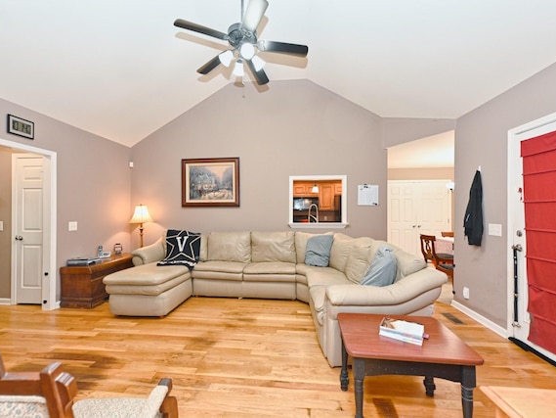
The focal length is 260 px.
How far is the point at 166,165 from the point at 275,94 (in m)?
2.35

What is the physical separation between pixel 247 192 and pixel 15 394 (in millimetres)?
4117

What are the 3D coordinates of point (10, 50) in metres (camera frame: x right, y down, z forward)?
(-2.49, -1.47, 2.40)

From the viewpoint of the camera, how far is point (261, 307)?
3489mm

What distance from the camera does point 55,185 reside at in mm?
3401

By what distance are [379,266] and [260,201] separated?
264 cm

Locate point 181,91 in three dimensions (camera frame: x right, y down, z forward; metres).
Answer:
(-1.57, -1.90, 4.21)

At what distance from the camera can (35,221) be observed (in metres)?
3.55

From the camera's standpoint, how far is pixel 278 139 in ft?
15.1

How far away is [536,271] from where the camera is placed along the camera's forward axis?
2.46 m

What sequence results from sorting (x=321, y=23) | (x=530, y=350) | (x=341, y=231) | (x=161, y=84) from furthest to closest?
1. (x=341, y=231)
2. (x=161, y=84)
3. (x=321, y=23)
4. (x=530, y=350)

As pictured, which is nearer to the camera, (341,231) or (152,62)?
(152,62)

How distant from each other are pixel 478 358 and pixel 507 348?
159 centimetres

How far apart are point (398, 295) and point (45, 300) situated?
4255 millimetres

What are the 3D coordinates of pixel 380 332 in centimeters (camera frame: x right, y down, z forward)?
(65, 79, 169)

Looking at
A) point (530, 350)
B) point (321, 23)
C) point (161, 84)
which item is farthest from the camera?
point (161, 84)

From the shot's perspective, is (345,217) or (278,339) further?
(345,217)

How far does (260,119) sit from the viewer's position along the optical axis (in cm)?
462

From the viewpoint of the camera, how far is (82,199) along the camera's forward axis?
3.82 m

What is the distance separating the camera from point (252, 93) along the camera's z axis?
4.64 m

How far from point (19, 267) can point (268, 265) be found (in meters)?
3.45

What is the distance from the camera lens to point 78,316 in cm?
318

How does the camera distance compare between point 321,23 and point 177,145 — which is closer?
point 321,23
